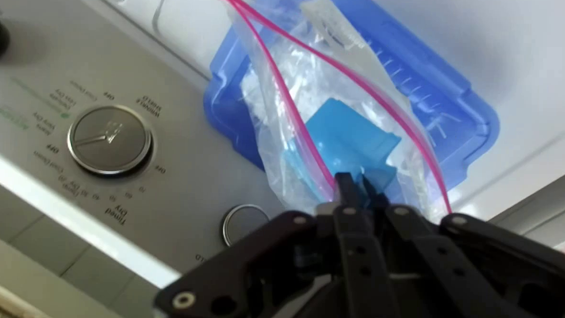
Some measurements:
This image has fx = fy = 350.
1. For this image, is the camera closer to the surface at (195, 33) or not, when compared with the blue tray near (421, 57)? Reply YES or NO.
NO.
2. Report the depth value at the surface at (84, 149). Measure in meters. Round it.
0.32 m.
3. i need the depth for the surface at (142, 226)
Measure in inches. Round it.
13 in.
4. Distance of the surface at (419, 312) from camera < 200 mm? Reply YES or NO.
YES.
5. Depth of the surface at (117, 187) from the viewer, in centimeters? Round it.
33 cm.
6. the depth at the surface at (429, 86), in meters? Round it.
0.31 m.
